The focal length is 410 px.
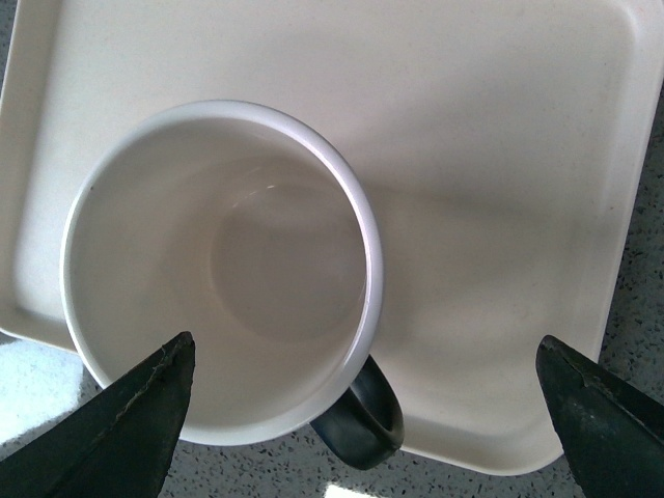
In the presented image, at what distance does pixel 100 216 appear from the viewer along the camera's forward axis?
4.79 inches

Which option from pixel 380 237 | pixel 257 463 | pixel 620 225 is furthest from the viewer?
pixel 257 463

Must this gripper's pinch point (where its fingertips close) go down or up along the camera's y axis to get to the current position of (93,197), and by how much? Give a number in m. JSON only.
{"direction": "up", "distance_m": 0.039}

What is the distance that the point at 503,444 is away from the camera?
17.9 cm

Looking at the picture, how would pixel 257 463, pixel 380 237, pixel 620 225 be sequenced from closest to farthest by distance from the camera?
1. pixel 380 237
2. pixel 620 225
3. pixel 257 463

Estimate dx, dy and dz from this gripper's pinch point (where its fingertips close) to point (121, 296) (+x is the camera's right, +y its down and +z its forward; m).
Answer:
(-0.075, -0.009, 0.031)

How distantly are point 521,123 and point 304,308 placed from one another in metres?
0.13

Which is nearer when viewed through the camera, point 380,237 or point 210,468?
point 380,237

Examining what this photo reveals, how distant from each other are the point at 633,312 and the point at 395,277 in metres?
0.10

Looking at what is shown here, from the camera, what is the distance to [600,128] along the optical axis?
177 mm

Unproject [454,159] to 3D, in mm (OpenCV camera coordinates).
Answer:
(55, -43, 186)

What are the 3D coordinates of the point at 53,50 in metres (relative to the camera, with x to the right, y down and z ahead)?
(-0.149, -0.109, 0.219)

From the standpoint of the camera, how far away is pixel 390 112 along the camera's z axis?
19.1 centimetres

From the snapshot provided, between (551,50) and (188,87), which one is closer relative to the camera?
(551,50)

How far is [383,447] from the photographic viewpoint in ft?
0.40

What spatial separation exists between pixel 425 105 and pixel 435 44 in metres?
0.03

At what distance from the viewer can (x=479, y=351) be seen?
0.599ft

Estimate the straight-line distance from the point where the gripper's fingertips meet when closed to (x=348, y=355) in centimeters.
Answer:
0.8

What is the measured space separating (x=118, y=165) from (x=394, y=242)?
11.6 cm

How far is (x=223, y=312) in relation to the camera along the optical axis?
7.72 inches

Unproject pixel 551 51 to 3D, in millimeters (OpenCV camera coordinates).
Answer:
(96, -89, 180)

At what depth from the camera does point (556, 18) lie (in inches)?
7.08

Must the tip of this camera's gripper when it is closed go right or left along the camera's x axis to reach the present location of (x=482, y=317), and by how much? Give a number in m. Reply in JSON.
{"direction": "right", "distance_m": 0.059}

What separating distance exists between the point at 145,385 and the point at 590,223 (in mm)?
180

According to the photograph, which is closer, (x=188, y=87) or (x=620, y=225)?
(x=620, y=225)

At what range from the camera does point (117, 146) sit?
0.375 feet

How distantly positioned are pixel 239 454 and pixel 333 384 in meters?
0.12
